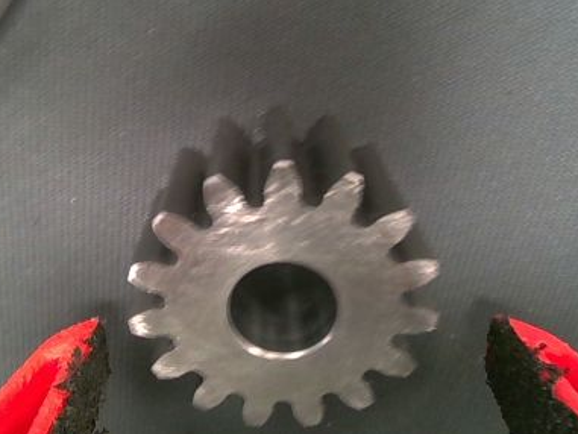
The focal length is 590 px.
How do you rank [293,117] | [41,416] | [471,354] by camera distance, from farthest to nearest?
[471,354]
[293,117]
[41,416]

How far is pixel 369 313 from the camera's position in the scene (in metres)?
0.079

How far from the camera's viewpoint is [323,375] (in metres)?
0.083

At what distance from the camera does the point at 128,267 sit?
0.104 m

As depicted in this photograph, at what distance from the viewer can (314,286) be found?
3.42 inches

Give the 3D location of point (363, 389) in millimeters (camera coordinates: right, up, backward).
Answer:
(10, -24, -84)

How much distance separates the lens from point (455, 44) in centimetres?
9.1

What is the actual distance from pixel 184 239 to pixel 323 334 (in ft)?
0.078

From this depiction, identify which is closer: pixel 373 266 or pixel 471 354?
pixel 373 266

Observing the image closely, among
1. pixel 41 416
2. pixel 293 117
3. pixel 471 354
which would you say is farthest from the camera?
pixel 471 354

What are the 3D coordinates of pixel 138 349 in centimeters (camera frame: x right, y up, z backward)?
(-2.9, -2.5, -11.1)

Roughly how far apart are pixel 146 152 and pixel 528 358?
0.067 meters

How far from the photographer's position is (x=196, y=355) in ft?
0.266

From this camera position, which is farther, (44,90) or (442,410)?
(442,410)

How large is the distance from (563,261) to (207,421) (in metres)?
0.075

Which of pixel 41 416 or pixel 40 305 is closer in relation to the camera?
pixel 41 416

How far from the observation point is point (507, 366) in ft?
0.324

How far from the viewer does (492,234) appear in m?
0.105

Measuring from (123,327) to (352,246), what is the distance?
0.179ft

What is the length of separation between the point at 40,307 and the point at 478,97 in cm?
8.5

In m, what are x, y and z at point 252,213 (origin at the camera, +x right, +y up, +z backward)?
(-0.005, 0.000, -0.072)

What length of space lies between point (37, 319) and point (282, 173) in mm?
64

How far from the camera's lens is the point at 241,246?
0.244ft
